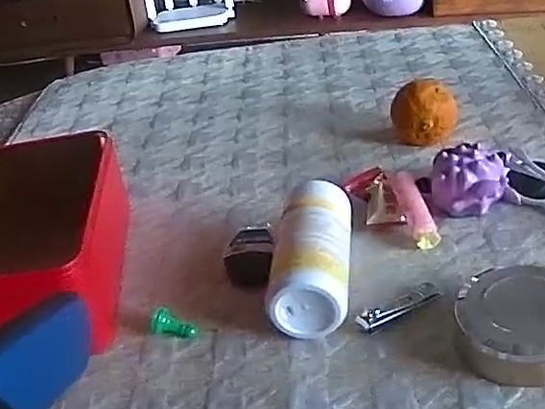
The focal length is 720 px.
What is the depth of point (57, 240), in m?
0.51
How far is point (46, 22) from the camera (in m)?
1.99
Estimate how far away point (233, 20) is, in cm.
206.3
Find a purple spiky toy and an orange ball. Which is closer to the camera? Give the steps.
Purple spiky toy: at (468, 178), depth ≈ 46.0 cm
Orange ball: at (424, 110), depth ≈ 55.8 cm
Depths: 46.0 < 55.8
Closer to the camera: purple spiky toy
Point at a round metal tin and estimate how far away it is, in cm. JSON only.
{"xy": [517, 324], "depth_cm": 35.0}
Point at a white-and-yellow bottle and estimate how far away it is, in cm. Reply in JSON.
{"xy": [310, 256], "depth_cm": 39.0}
